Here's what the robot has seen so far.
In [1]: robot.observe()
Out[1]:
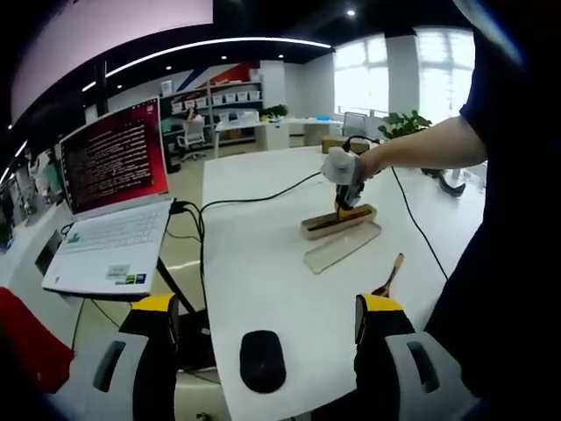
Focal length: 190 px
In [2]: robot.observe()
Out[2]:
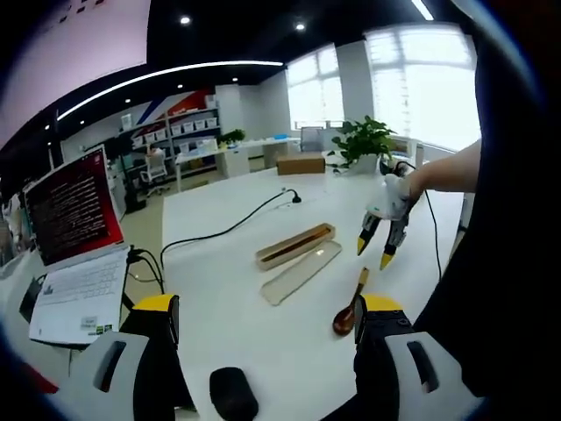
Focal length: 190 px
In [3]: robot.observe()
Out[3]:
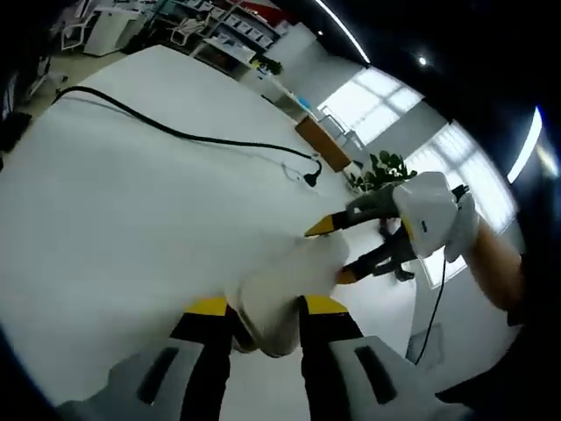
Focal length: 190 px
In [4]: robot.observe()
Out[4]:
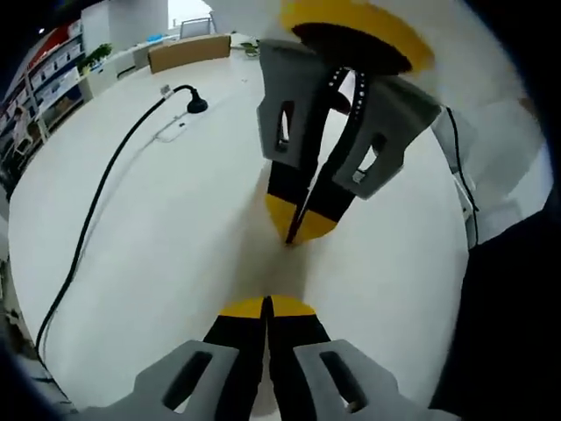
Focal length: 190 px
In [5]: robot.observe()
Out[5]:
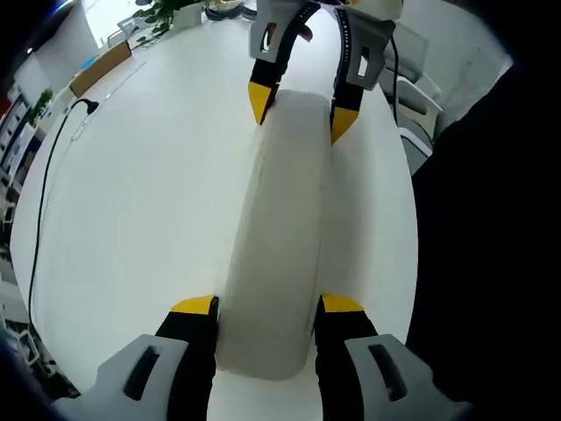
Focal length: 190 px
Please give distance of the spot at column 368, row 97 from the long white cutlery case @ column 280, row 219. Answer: 23.7 cm
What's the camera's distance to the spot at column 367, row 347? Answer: 5.0 cm
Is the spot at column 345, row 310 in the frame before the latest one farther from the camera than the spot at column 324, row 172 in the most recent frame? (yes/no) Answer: Yes
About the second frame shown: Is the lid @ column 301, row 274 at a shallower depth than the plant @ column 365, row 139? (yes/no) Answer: Yes
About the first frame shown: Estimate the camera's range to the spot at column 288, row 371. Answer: 19.1 cm
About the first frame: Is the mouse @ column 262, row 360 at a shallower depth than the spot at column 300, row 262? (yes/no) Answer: Yes
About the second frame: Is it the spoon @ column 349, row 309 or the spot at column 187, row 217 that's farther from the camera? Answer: The spot at column 187, row 217
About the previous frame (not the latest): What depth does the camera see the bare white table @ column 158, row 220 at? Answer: 16.6 cm
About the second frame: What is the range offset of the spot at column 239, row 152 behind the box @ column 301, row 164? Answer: 182.5 cm
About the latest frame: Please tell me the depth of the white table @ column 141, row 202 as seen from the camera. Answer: 14.4 cm
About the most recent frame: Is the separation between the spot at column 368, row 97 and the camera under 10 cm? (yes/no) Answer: No
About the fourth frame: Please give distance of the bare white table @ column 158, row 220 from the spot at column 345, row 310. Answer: 20.4 cm
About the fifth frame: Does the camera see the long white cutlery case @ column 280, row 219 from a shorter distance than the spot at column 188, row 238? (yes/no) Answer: Yes
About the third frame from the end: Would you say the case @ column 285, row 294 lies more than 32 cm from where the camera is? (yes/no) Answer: No
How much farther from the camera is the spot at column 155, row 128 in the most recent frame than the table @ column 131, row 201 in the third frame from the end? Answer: 4.9 cm
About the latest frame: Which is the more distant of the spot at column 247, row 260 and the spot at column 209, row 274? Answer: The spot at column 209, row 274
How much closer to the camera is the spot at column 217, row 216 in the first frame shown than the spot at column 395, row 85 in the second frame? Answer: 127.3 cm
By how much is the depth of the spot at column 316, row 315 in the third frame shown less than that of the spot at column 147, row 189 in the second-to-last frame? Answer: 9.6 cm
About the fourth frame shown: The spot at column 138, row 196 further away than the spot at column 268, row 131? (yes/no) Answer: Yes
